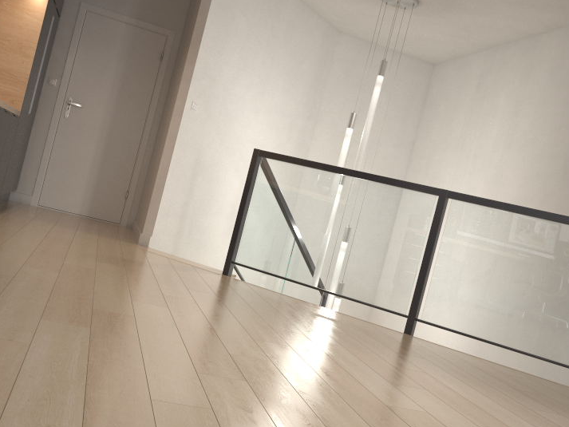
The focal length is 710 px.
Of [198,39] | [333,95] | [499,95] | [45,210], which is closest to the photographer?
[198,39]

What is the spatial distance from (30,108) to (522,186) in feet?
14.8

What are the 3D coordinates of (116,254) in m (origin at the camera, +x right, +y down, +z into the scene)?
(-1.19, 0.29, 5.10)

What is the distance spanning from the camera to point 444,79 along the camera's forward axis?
26.2 feet

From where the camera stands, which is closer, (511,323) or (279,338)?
(279,338)

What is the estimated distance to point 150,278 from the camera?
171 inches

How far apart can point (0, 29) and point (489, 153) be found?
4439 mm

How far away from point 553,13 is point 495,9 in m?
0.50

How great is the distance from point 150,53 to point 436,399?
563 centimetres

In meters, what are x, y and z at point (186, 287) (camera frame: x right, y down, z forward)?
(-0.59, 0.45, 4.33)

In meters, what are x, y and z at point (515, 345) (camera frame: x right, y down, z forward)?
(1.45, 0.83, 4.36)

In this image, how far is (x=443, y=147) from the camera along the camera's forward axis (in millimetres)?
7576

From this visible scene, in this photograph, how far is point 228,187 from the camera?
6897 millimetres

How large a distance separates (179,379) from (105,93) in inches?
224

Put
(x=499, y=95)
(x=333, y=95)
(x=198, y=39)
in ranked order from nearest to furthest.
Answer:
(x=198, y=39) < (x=499, y=95) < (x=333, y=95)

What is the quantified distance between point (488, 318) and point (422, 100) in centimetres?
438

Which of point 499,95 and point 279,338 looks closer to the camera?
point 279,338

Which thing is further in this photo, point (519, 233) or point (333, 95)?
point (333, 95)

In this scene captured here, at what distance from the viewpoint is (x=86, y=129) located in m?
7.45

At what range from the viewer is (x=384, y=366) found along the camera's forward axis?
3.35m

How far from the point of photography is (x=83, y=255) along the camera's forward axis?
4643mm

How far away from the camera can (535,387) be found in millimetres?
3828

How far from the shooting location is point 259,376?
8.49 ft
